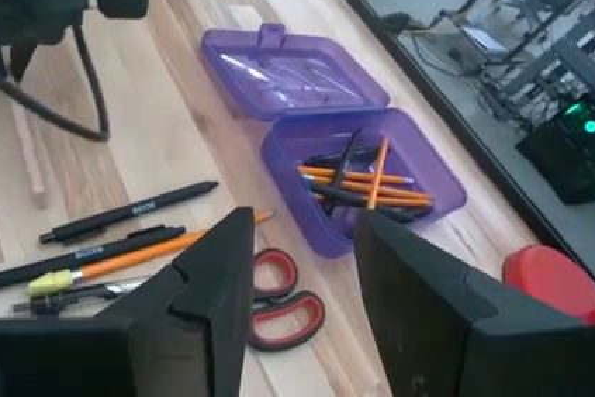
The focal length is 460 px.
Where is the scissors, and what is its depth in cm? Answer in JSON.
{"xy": [276, 300], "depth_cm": 34.6}
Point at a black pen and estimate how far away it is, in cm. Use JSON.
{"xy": [87, 227], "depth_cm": 30.9}
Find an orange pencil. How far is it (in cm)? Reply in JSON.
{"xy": [384, 142], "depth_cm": 52.7}
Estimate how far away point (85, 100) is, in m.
0.383
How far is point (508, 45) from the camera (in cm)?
340.0
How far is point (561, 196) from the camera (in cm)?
259.7
